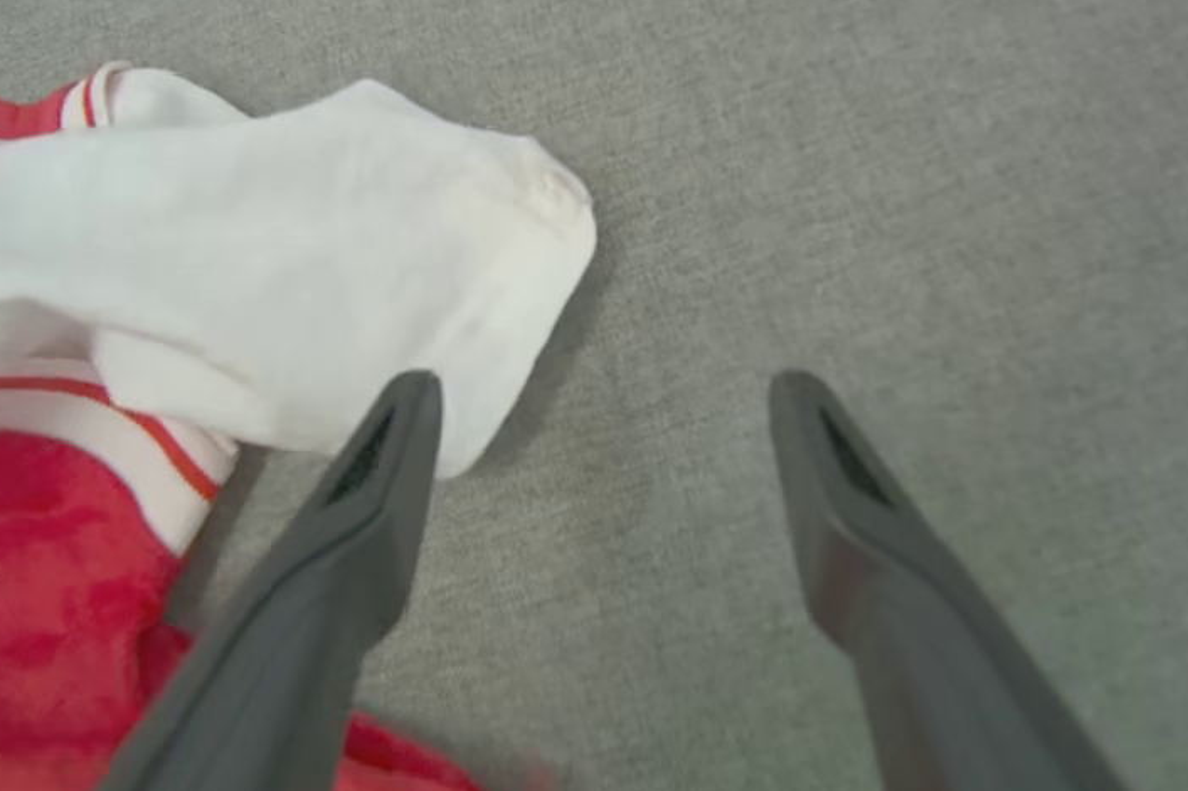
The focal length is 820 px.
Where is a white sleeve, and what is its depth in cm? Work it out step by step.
Location: (313, 249)
Edges: (196, 424), (287, 113)
Span in the image = sqrt((287 - 196)**2 + (424 - 113)**2) = 324 px
Real span ~ 5.9 cm
Distance from the camera = focal length * real span / span in the image = 820 * 5.9 / 324 = 14.9 cm
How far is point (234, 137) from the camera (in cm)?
15.0
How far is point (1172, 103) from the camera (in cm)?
14.2
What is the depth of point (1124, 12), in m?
0.147
